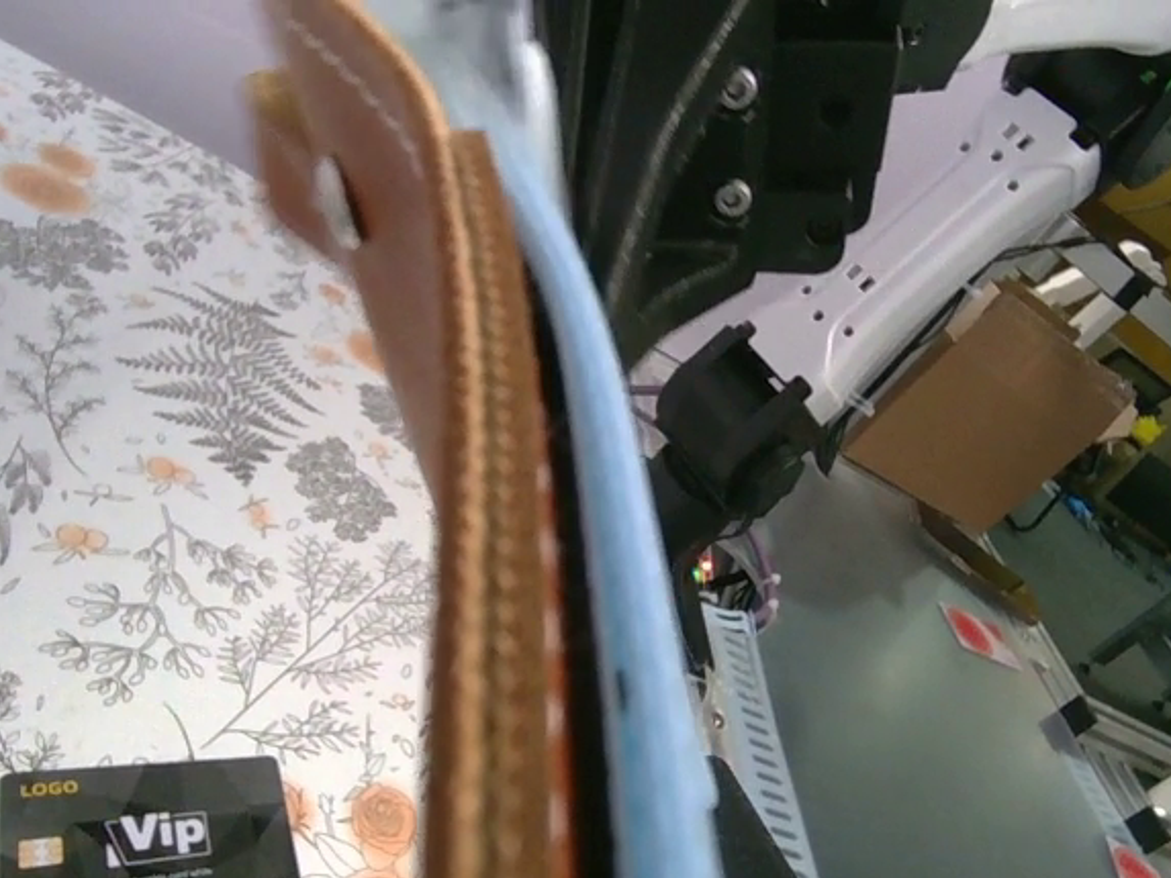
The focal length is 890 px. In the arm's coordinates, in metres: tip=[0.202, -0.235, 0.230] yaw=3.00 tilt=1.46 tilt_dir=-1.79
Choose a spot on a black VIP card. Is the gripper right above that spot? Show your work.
Black VIP card: at (139, 846)
Spot straight below the gripper: below the image
Error right in the image ≈ -0.044 m
Error up in the image ≈ 0.109 m
Image right, in the arm's axes = (cos(yaw), sin(yaw)) = (cos(3.00), sin(3.00)) = (-0.990, 0.141)
Image up, in the arm's axes = (-sin(yaw), cos(yaw)) = (-0.141, -0.990)
Move = error right * image right + error up * image up = -0.044 * (-0.990, 0.141) + 0.109 * (-0.141, -0.990) = (0.028, -0.114) m
New position = tip + move = (0.202, -0.235) + (0.028, -0.114) = (0.230, -0.349) m
Length of the move = sqrt(0.028^2 + (-0.114)^2) = 0.117 m
Lined up (within 0.02 m)? 0.117 >= 0.02, so no
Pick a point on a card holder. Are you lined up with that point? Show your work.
Card holder: at (487, 797)
Spot straight below the gripper: below the image
Error right in the image ≈ -0.029 m
Error up in the image ≈ -0.025 m, after correcting for the viewing angle (in raw pixels, the point is above the landing spot)
Image right, in the arm's axes = (cos(yaw), sin(yaw)) = (cos(3.00), sin(3.00)) = (-0.990, 0.141)
Image up, in the arm's axes = (-sin(yaw), cos(yaw)) = (-0.141, -0.990)
Move = error right * image right + error up * image up = -0.029 * (-0.990, 0.141) + (-0.025) * (-0.141, -0.990) = (0.032, 0.021) m
New position = tip + move = (0.202, -0.235) + (0.032, 0.021) = (0.234, -0.214) m
Length of the move = sqrt(0.032^2 + 0.021^2) = 0.038 m
Lined up (within 0.02 m)? 0.038 >= 0.02, so no
